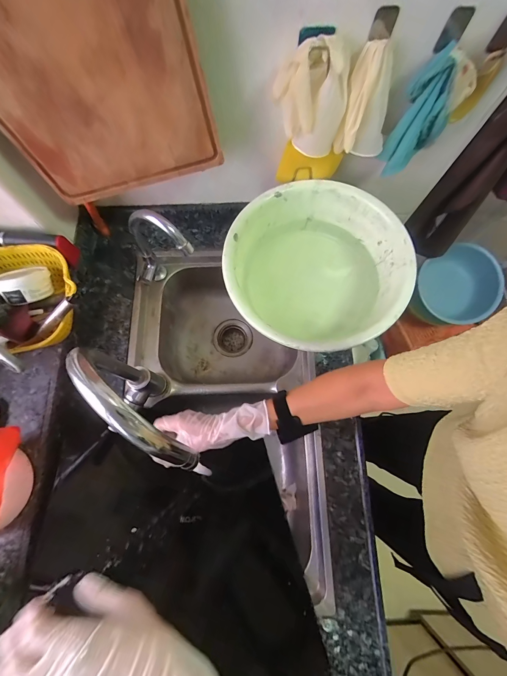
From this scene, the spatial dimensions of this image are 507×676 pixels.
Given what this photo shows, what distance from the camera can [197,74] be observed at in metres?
0.376

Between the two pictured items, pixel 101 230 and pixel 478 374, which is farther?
pixel 101 230

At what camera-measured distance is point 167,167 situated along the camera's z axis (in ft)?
1.543

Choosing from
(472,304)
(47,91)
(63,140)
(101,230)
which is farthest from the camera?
(472,304)

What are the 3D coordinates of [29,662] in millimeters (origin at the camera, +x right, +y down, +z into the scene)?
(-185, 268, 238)

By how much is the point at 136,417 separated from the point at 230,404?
43.0 cm

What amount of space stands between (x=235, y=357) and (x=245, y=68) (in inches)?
22.43

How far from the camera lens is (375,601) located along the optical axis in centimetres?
49.2

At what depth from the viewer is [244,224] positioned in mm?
541

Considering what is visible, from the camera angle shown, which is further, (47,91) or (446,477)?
(446,477)

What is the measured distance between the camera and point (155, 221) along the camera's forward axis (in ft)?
1.424

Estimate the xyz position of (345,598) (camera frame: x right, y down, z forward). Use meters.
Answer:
(0.157, 0.446, 0.493)

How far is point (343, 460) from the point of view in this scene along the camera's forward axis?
1.809 feet

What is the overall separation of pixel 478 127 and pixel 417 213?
0.784 feet

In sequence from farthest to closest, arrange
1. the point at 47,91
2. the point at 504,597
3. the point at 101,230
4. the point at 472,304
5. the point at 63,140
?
the point at 472,304 > the point at 101,230 > the point at 63,140 > the point at 47,91 > the point at 504,597

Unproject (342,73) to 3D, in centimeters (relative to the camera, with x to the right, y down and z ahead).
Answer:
(12.2, -36.5, 39.7)

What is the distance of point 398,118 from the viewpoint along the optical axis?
48.7 cm

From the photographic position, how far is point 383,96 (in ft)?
1.376

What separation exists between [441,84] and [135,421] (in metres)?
0.597

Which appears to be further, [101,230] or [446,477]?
[101,230]

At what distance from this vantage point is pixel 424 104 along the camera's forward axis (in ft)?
1.428

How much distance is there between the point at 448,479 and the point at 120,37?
0.730 meters

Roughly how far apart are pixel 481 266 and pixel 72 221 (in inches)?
47.68
